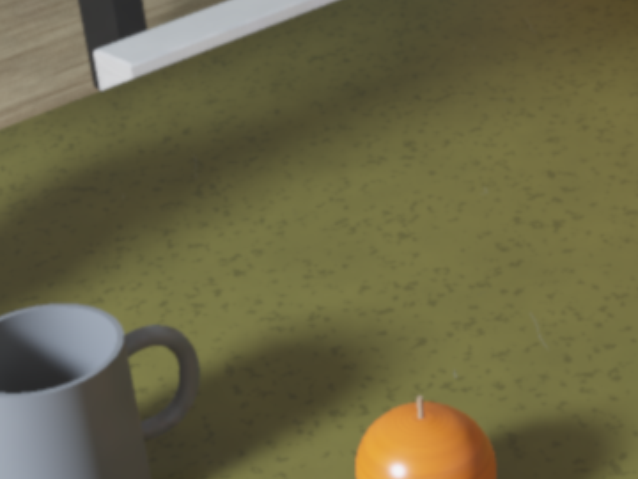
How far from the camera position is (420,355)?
0.802 m

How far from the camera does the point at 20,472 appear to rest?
2.187 ft

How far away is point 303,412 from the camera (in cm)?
76.6

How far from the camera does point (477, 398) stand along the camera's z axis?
2.503ft

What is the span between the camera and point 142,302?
2.893 ft

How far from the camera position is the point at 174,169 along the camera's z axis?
1.041 m

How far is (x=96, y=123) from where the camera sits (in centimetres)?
112.8

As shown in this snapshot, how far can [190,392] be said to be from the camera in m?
0.729
